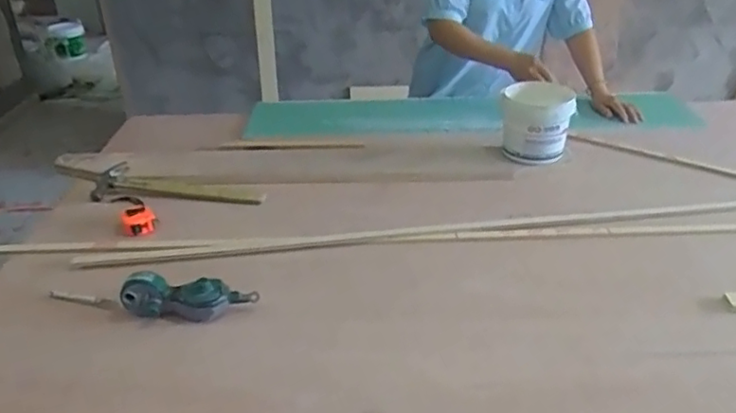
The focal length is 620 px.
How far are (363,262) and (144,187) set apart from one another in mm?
530

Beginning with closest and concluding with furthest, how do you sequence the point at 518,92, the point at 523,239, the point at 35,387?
the point at 35,387 < the point at 523,239 < the point at 518,92

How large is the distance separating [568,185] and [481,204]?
0.21 metres

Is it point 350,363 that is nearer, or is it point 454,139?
point 350,363

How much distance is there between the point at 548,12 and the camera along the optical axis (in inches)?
71.27

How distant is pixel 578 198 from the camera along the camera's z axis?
4.490 feet

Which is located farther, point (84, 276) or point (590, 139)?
point (590, 139)

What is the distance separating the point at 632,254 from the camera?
3.720 feet

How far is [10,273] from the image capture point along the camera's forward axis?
42.72 inches

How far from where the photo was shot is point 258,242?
1.16 m

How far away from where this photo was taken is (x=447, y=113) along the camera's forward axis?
170.0 centimetres

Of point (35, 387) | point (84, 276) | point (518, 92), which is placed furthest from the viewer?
point (518, 92)

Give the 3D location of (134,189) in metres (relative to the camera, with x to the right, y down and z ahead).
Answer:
(-0.494, -0.035, 1.307)

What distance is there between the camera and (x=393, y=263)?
110.7 centimetres

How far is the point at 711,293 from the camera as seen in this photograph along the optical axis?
3.388ft

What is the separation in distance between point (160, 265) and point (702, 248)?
97.7cm

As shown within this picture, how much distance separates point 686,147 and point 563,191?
0.48 meters

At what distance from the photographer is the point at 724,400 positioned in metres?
0.83

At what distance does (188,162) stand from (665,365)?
1.06 meters

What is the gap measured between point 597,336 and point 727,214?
469 mm

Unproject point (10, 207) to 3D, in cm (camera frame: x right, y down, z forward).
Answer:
(-146.5, 0.6, 253.8)

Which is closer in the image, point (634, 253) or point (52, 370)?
point (52, 370)

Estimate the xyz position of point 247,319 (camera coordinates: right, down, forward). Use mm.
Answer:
(-188, 176, 967)
